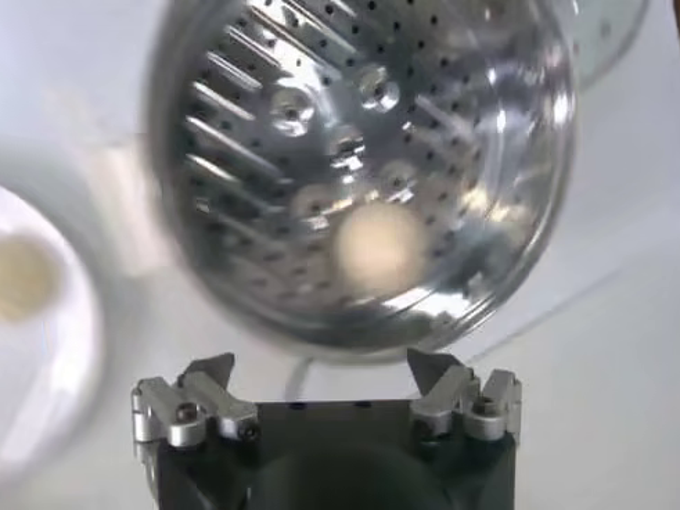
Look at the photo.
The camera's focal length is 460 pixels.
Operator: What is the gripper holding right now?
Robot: Nothing, it's empty.
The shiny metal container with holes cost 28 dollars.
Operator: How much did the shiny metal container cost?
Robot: 28 dollars.
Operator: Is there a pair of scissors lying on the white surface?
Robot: No, there isn't.
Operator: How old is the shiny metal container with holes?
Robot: Can't tell from the photo.
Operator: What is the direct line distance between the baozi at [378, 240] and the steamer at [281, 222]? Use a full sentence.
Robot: As the crow flies, the baozi at [378, 240] to the steamer at [281, 222] is 7.6 centimeters.
